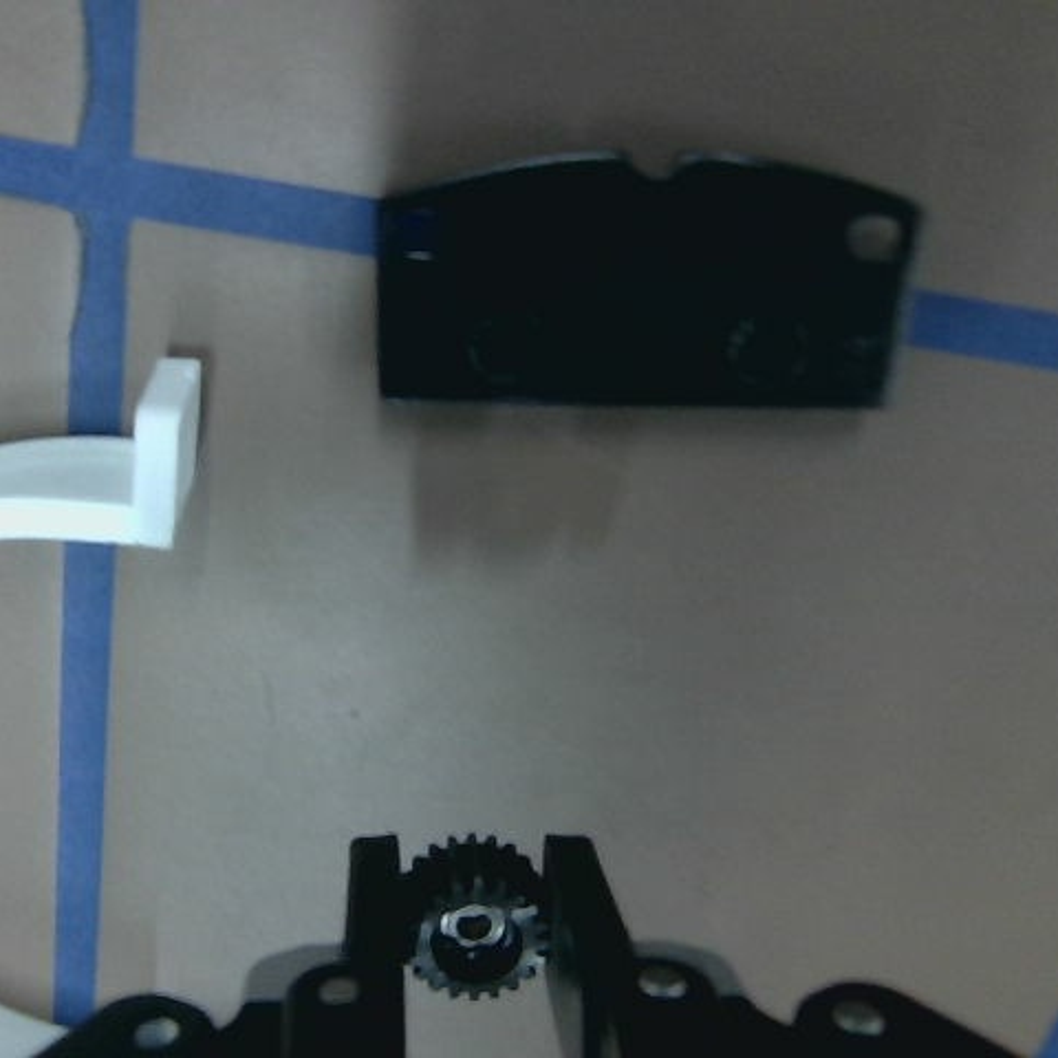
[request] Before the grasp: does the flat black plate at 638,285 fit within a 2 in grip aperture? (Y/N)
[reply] Y
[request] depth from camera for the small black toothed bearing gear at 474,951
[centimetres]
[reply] Along the camera's viewing axis, the small black toothed bearing gear at 474,951 is 15.3 cm out.
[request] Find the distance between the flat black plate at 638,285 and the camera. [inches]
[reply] The flat black plate at 638,285 appears at a camera distance of 6.5 in.
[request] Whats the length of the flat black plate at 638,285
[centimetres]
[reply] The object referred to as the flat black plate at 638,285 is roughly 8.7 cm long.
